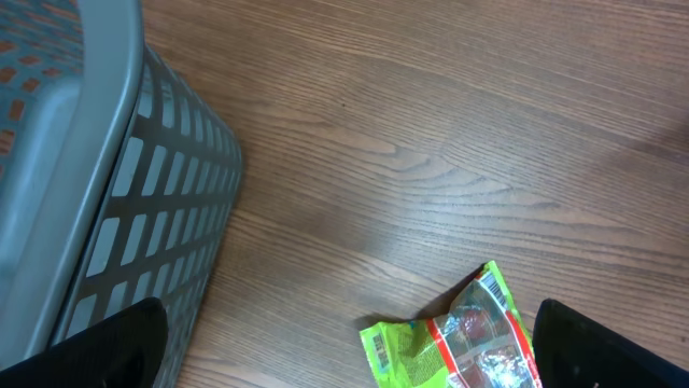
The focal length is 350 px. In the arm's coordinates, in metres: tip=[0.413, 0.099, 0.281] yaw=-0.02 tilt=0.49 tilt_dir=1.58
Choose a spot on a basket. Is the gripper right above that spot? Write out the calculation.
Basket: pixel (121, 155)
Spot straight below the gripper: (350, 236)
Gap right in the image ≈ -0.072 m
Gap up in the image ≈ 0.047 m
Image right, in the arm's axes = (cos(yaw), sin(yaw)) = (cos(-0.02), sin(-0.02)) = (1.000, -0.020)
Image up, in the arm's axes = (-sin(yaw), cos(yaw)) = (0.020, 1.000)
Move = gap right · image right + gap up · image up = -0.072 · (1.000, -0.020) + 0.047 · (0.020, 1.000) = (-0.071, 0.048) m
Target = tip + move = (0.413, 0.099) + (-0.071, 0.048) = (0.342, 0.147) m
Length of the move = √((-0.071)² + 0.048²) = 0.086 m
Lined up (within 0.02 m)? 0.086 ≥ 0.02, so no
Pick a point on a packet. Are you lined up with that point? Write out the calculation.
Packet: pixel (465, 349)
Spot straight below the gripper: (350, 236)
Gap right in the image ≈ 0.113 m
Gap up in the image ≈ -0.106 m
Image right, in the arm's axes = (cos(yaw), sin(yaw)) = (cos(-0.02), sin(-0.02)) = (1.000, -0.020)
Image up, in the arm's axes = (-sin(yaw), cos(yaw)) = (0.020, 1.000)
Move = gap right · image right + gap up · image up = 0.113 · (1.000, -0.020) + (-0.106) · (0.020, 1.000) = (0.111, -0.108) m
Target = tip + move = (0.413, 0.099) + (0.111, -0.108) = (0.524, -0.009) m
Length of the move = √(0.111² + (-0.108)²) = 0.155 m
Lined up (within 0.02 m)? 0.155 ≥ 0.02, so no
